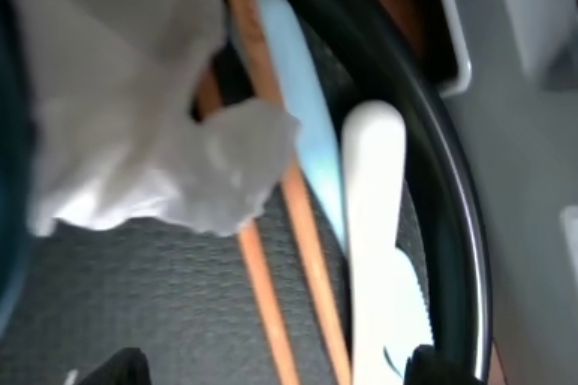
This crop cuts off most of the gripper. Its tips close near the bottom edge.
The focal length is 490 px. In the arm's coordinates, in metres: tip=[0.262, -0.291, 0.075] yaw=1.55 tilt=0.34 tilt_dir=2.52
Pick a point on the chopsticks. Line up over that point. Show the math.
Chopsticks: at (262, 285)
Where the gripper would land: (232, 257)
Error right in the picture ≈ 0.010 m
Error up in the picture ≈ -0.010 m
Picture right, in the arm's axes = (cos(yaw), sin(yaw)) = (cos(1.55), sin(1.55)) = (0.021, 1.000)
Picture up, in the arm's axes = (-sin(yaw), cos(yaw)) = (-1.000, 0.021)
Move = error right × picture right + error up × picture up = 0.010 × (0.021, 1.000) + (-0.010) × (-1.000, 0.021) = (0.010, 0.010) m
Target = tip + move = (0.262, -0.291) + (0.010, 0.010) = (0.272, -0.281) m
Distance to move = √(0.010² + 0.010²) = 0.014 m
Already lined up (within 0.02 m)? 0.014 < 0.02, so yes
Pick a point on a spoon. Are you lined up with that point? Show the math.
Spoon: at (373, 229)
Where the gripper would land: (232, 257)
Error right in the picture ≈ 0.047 m
Error up in the picture ≈ 0.011 m
Picture right, in the arm's axes = (cos(yaw), sin(yaw)) = (cos(1.55), sin(1.55)) = (0.021, 1.000)
Picture up, in the arm's axes = (-sin(yaw), cos(yaw)) = (-1.000, 0.021)
Move = error right × picture right + error up × picture up = 0.047 × (0.021, 1.000) + 0.011 × (-1.000, 0.021) = (-0.010, 0.047) m
Target = tip + move = (0.262, -0.291) + (-0.010, 0.047) = (0.252, -0.244) m
Distance to move = √((-0.010)² + 0.047²) = 0.048 m
Lined up (within 0.02 m)? 0.048 ≥ 0.02, so no
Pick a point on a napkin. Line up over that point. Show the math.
Napkin: at (134, 95)
Where the gripper would land: (232, 257)
Error right in the picture ≈ -0.028 m
Error up in the picture ≈ 0.054 m
Picture right, in the arm's axes = (cos(yaw), sin(yaw)) = (cos(1.55), sin(1.55)) = (0.021, 1.000)
Picture up, in the arm's axes = (-sin(yaw), cos(yaw)) = (-1.000, 0.021)
Move = error right × picture right + error up × picture up = -0.028 × (0.021, 1.000) + 0.054 × (-1.000, 0.021) = (-0.055, -0.027) m
Target = tip + move = (0.262, -0.291) + (-0.055, -0.027) = (0.207, -0.318) m
Distance to move = √((-0.055)² + (-0.027)²) = 0.061 m
Already lined up (within 0.02 m)? 0.061 ≥ 0.02, so no
